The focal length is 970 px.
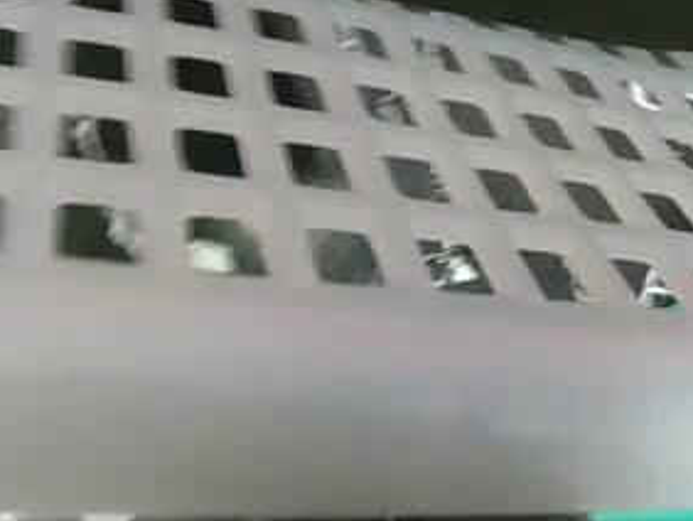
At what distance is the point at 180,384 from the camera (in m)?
0.08

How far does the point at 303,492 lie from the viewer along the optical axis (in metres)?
0.08

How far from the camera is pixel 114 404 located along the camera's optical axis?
3.00 inches

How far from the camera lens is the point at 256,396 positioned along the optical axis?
0.08m

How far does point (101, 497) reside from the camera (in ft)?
0.25

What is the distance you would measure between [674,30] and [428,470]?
11.5cm

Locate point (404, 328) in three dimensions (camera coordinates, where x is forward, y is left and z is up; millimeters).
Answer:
(84, -5, -6)

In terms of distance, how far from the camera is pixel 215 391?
0.257ft

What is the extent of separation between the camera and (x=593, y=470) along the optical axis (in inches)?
3.48

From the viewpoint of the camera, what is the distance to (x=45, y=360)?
7.5 cm

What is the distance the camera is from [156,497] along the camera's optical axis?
0.08m

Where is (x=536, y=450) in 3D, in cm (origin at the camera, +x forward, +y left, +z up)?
(8.7, -1.7, -1.7)

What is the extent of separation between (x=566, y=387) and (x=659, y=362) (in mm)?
11

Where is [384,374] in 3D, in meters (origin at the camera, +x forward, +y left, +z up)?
(0.083, -0.003, -0.010)
